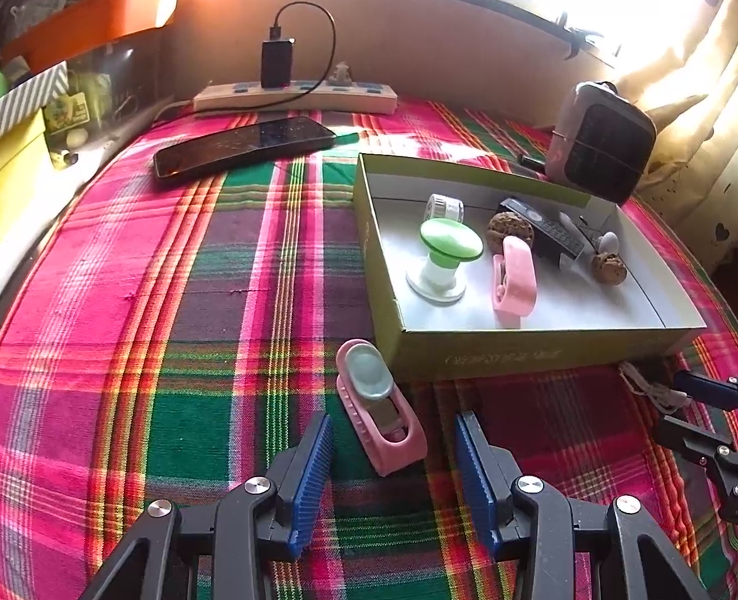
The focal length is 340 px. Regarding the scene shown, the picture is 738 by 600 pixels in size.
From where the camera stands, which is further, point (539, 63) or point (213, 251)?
point (539, 63)

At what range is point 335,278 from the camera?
179 mm

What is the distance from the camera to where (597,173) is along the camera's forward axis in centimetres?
28.9

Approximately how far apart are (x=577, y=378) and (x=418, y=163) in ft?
0.551

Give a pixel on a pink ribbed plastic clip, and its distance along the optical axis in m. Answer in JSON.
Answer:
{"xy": [380, 408], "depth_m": 0.114}

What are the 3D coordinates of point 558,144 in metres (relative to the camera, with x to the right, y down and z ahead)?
(0.196, -0.171, 0.294)

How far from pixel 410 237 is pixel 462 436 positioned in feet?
0.447

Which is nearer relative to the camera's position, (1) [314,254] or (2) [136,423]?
(2) [136,423]

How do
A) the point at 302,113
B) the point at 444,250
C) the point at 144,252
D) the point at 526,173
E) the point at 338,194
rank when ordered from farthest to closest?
the point at 302,113 → the point at 526,173 → the point at 338,194 → the point at 144,252 → the point at 444,250

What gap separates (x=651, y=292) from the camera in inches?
8.35

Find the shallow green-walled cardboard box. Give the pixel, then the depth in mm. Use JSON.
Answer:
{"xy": [528, 353], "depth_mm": 133}

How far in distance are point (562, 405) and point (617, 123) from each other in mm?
305

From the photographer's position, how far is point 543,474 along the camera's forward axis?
0.392ft

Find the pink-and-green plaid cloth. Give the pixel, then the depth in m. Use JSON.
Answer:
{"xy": [171, 300], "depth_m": 0.157}

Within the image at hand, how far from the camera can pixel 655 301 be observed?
8.21 inches

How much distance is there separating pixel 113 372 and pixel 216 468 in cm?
7.2

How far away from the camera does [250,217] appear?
207mm

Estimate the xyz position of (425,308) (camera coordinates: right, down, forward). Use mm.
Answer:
(28, 4, 170)

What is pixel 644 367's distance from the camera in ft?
0.552

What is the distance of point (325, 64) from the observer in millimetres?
453
